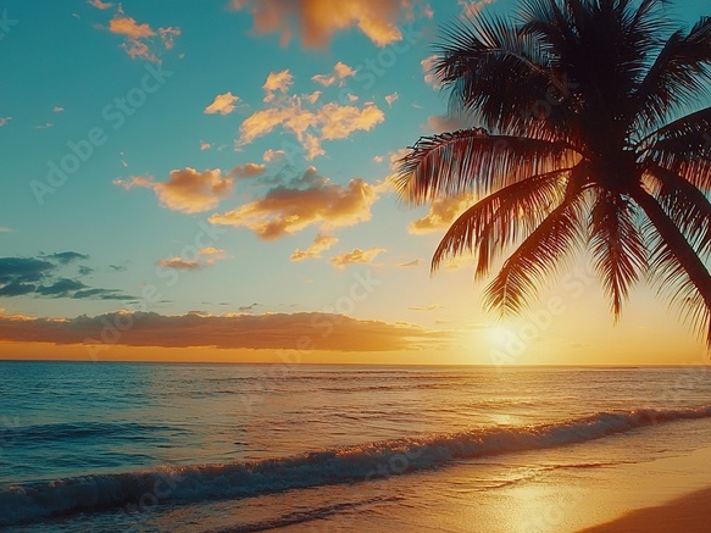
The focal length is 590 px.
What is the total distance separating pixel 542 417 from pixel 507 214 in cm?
1731

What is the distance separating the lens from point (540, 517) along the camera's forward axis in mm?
8274

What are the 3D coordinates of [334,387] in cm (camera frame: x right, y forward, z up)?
(-144, 4678, -946)

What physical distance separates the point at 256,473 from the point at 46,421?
50.2 ft

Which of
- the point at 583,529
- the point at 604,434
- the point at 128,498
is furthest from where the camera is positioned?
the point at 604,434

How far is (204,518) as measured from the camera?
9310mm

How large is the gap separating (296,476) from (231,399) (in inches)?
879

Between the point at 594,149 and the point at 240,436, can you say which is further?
the point at 240,436

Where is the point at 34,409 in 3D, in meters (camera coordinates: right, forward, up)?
(-14.64, 29.24, -6.62)

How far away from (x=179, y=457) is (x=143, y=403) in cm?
1863

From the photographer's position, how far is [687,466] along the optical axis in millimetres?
12019

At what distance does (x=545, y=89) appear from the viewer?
22.4 feet

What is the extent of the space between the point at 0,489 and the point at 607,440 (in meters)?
15.1

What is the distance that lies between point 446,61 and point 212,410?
2388cm

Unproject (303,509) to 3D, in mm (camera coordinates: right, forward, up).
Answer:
(-815, 9786, -3960)

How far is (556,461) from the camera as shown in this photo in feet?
44.5

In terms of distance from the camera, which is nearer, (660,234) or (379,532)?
(660,234)

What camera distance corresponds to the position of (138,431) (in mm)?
20775

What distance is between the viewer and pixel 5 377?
196ft

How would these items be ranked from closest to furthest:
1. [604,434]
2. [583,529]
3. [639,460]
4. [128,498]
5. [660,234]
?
[660,234]
[583,529]
[128,498]
[639,460]
[604,434]

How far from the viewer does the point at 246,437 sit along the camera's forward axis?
18.4m

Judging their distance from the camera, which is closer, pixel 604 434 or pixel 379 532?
pixel 379 532

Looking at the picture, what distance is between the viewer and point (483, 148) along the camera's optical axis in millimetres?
7286
